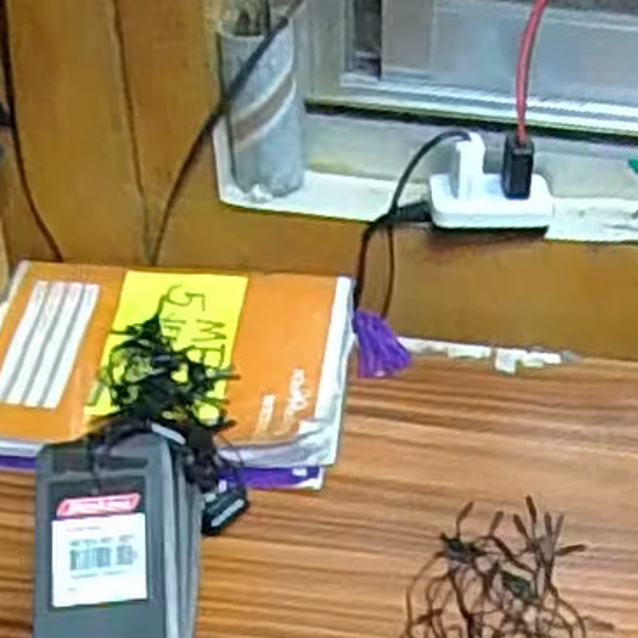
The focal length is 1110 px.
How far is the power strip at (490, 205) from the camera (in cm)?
65.8
